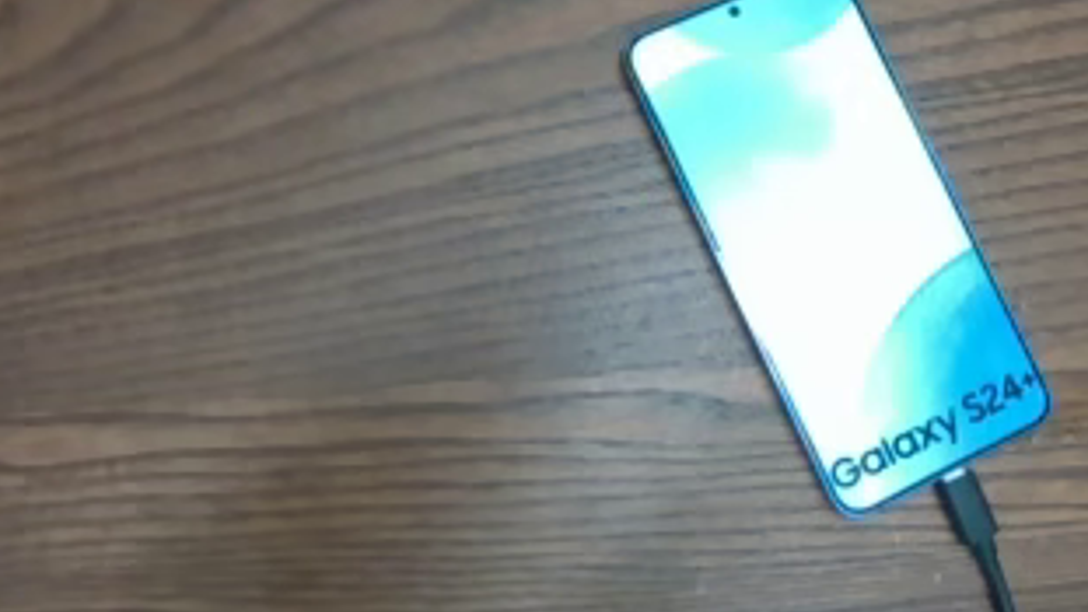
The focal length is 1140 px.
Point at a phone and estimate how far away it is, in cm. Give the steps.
Position in the image: (809, 169)
Edges: (727, 1), (950, 468)
Apparent size = √((950 - 727)² + (468 - 1)²) = 518 px
True size ≈ 15.6 cm
Depth = focal length · true size / apparent size = 1140 · 15.6 / 518 = 34.3 cm
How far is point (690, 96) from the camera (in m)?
0.341
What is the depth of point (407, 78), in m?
0.339
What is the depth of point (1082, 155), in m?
0.366
